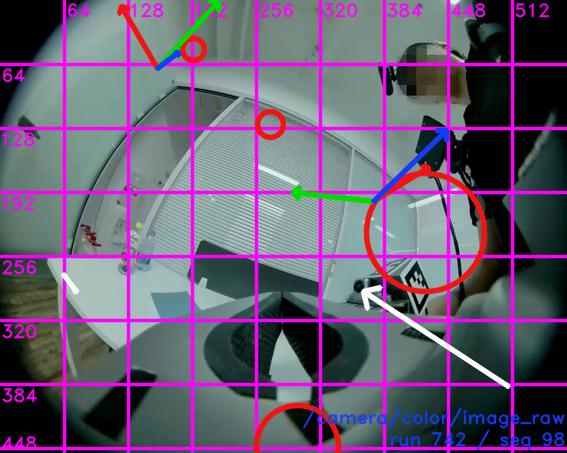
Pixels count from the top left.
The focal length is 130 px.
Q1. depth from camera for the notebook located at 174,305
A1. 34.2 centimetres

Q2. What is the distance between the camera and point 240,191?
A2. 85.3 centimetres

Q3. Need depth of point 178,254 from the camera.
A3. 68.1 centimetres

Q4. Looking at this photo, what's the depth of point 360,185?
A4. 115.8 centimetres

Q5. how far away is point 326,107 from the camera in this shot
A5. 130.5 centimetres

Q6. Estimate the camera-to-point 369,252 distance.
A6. 103.0 centimetres

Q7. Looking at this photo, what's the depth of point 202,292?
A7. 58.1 centimetres

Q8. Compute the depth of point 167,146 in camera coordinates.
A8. 152.5 centimetres

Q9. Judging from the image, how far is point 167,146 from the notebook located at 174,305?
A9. 239.4 centimetres

